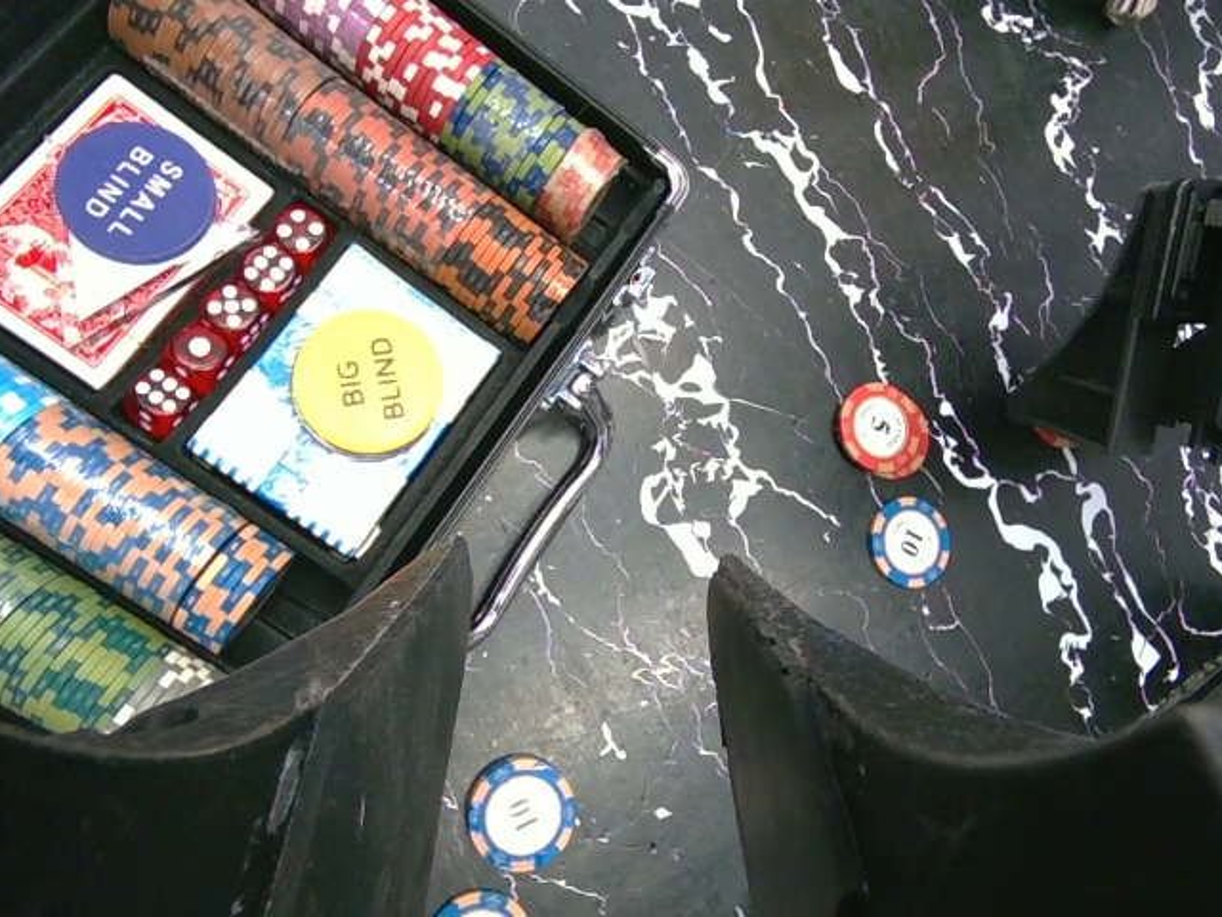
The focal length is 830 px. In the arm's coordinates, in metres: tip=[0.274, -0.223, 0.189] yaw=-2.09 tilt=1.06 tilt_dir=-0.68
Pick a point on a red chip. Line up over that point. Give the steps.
Red chip: at (883, 430)
Where the gripper would land: (461, 581)
Gap right in the picture ≈ 0.183 m
Gap up in the picture ≈ 0.067 m
Picture right, in the arm's axes = (cos(yaw), sin(yaw)) = (cos(-2.09), sin(-2.09)) = (-0.496, -0.868)
Picture up, in the arm's axes = (-sin(yaw), cos(yaw)) = (0.868, -0.496)
Move = gap right * picture right + gap up * picture up = 0.183 * (-0.496, -0.868) + 0.067 * (0.868, -0.496) = (-0.033, -0.192) m
Goal = tip + move = (0.274, -0.223) + (-0.033, -0.192) = (0.241, -0.415) m
Length of the move = sqrt((-0.033)^2 + (-0.192)^2) = 0.195 m
Lined up before moving (within 0.02 m)? 0.195 >= 0.02, so no
